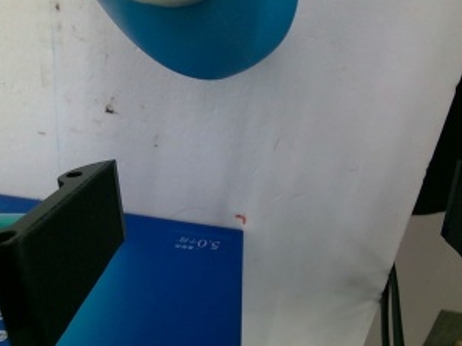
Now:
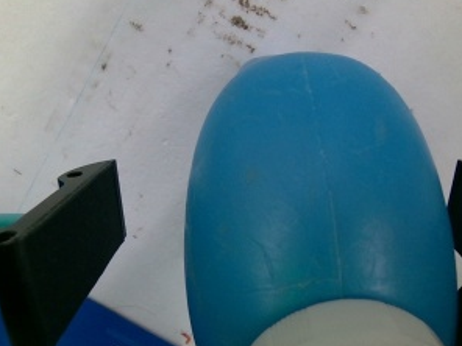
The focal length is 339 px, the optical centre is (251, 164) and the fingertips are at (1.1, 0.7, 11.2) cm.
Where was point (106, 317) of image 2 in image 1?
[164, 224]
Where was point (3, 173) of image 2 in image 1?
[33, 139]
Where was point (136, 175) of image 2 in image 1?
[130, 90]
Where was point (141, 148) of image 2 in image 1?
[122, 64]
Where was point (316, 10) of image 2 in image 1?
out of view
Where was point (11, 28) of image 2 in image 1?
out of view
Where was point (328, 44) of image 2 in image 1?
out of view
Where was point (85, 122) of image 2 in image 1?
[68, 64]
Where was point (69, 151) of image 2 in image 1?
[70, 96]
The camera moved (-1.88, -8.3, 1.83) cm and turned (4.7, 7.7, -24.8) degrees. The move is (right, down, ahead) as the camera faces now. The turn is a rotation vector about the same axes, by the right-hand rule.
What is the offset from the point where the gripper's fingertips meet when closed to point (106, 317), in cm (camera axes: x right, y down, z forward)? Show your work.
In image 1: (164, 224)
Lens distortion: small
With the camera's turn undone = (164, 224) rotated by (-4.7, -7.7, 24.8) degrees = (88, 201)
Shift in y = 201 - 317 = -116 px
Pixels from centre = 201 - 164 = 37 px
Depth = (focal length * move down - pixels from centre * move ahead) / shift = (339 * (-8.3) - 37 * 1.83) / (-116) = (-2813.7 - 67.71) / (-116) = -2881.41 / (-116) = 24.8 cm
Right of the camera = (x - centre x) * depth / focal length = (106 - 251) * 24.8 / 339 = -10.6 cm
Down from the camera = (y - centre y) * depth / focal length = (317 - 164) * 24.8 / 339 = 11.2 cm
From the fingertips = (right, down, depth) - fingertips = (-10.6, 11.2, 24.8) - (1.1, 0.7, 11.2) = (-11.7, 10.5, 13.6) cm
If I closed now, would that point be between the fingertips? no
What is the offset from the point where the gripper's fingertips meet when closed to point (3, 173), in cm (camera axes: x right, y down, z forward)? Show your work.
In image 1: (33, 139)
Lens distortion: small
With the camera's turn undone = (33, 139) rotated by (-4.7, -7.7, 24.8) degrees = (-4, 58)
Shift in y = 58 - 173 = -115 px
Pixels from centre = 58 - 164 = -106 px
Depth = (focal length * move down - pixels from centre * move ahead) / shift = (339 * (-8.3) - (-106) * 1.83) / (-115) = (-2813.7 - (-193.98)) / (-115) = -2619.72 / (-115) = 22.8 cm
Right of the camera = (x - centre x) * depth / focal length = (3 - 251) * 22.8 / 339 = -16.7 cm
Down from the camera = (y - centre y) * depth / focal length = (173 - 164) * 22.8 / 339 = 0.6 cm
From the fingertips = (right, down, depth) - fingertips = (-16.7, 0.6, 22.8) - (1.1, 0.7, 11.2) = (-17.8, -0.1, 11.6) cm
If I closed now, would that point be between the fingertips? no
